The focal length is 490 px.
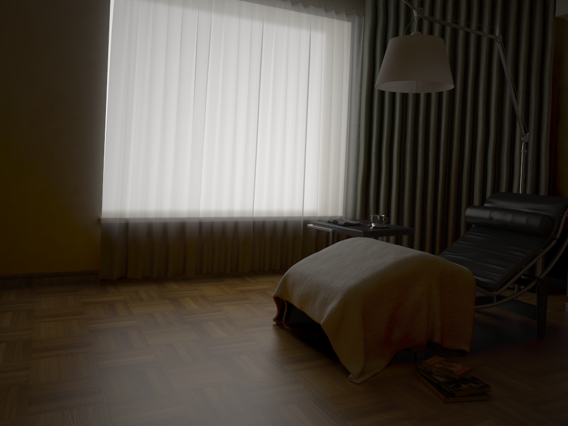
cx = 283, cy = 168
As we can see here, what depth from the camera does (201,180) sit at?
3830 mm

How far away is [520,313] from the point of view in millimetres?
2918

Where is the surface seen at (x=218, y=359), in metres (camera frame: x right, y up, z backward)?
(-0.31, -0.89, -2.29)

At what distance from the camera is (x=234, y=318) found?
9.50ft

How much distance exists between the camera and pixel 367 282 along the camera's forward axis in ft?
7.47

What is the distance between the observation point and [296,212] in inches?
164

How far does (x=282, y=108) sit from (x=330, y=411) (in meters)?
2.66

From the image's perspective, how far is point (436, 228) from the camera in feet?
13.7

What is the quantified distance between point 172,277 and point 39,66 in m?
1.81

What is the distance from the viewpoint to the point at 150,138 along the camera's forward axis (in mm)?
3618

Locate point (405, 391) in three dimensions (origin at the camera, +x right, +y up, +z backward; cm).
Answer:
(51, -93, -205)

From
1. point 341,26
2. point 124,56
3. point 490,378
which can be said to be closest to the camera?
point 490,378

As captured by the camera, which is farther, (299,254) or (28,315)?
(299,254)

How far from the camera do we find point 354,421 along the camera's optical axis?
70.5 inches

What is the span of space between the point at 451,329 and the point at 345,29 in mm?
2815

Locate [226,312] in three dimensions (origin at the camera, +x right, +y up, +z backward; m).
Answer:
(-0.36, -0.88, -3.02)

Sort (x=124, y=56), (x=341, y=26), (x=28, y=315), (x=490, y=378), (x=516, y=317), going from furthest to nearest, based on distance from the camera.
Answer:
1. (x=341, y=26)
2. (x=124, y=56)
3. (x=516, y=317)
4. (x=28, y=315)
5. (x=490, y=378)

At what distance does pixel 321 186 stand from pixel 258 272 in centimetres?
92

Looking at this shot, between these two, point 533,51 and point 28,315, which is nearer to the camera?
point 28,315

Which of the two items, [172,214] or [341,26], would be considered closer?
[172,214]

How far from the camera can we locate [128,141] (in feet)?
11.7

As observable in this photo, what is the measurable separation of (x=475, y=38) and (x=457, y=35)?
148 mm

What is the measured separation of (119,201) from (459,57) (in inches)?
116
